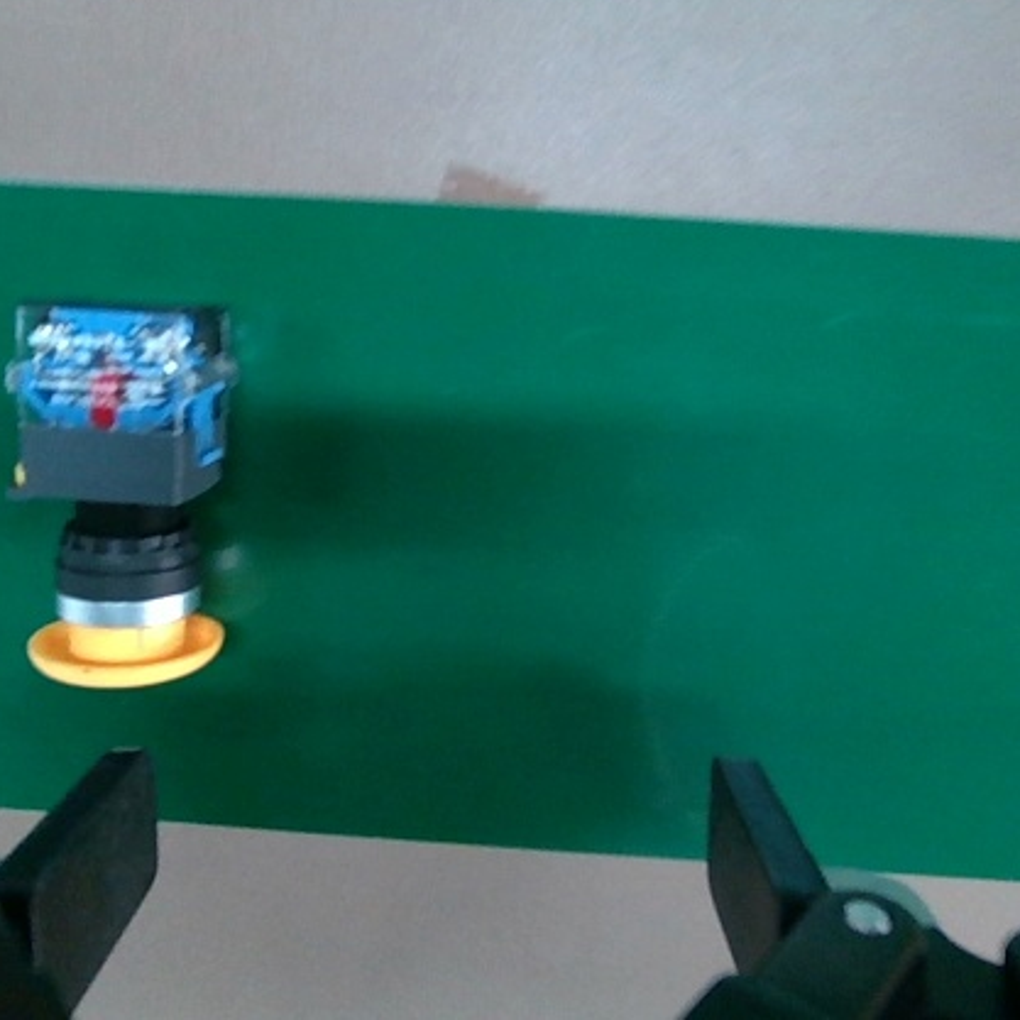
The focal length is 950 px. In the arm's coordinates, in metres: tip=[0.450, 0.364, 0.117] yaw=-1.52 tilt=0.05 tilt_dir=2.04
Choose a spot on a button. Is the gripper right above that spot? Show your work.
Button: pixel (118, 490)
Going straight down, the gripper lands at: (463, 667)
Offset right in the image ≈ -0.067 m
Offset up in the image ≈ 0.045 m
Image right, in the arm's axes = (cos(yaw), sin(yaw)) = (cos(-1.52), sin(-1.52)) = (0.051, -0.999)
Image up, in the arm's axes = (-sin(yaw), cos(yaw)) = (0.999, 0.051)
Move = offset right × image right + offset up × image up = -0.067 × (0.051, -0.999) + 0.045 × (0.999, 0.051) = (0.042, 0.069) m
New position = tip + move = (0.450, 0.364) + (0.042, 0.069) = (0.492, 0.433) m
Length of the move = √(0.042² + 0.069²) = 0.081 m
Lined up (within 0.02 m)? 0.081 ≥ 0.02, so no
